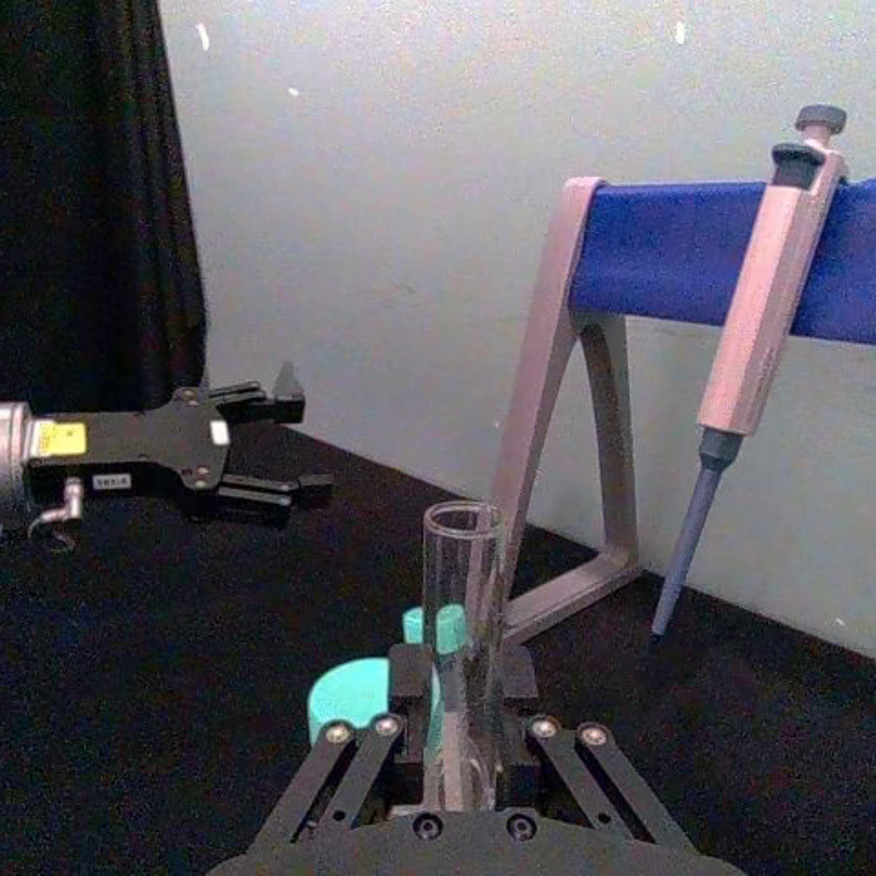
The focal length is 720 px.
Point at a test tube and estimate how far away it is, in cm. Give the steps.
Location: (449, 621)
Endpoints: (431, 655), (499, 655)
Span in the image = 499 - 431 = 68 px
Actual span ≈ 1.3 cm
Depth = focal length · actual span / span in the image = 720 · 1.3 / 68 = 13.8 cm
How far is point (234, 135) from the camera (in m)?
0.840
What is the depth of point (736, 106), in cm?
42.7
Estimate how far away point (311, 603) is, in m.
0.484
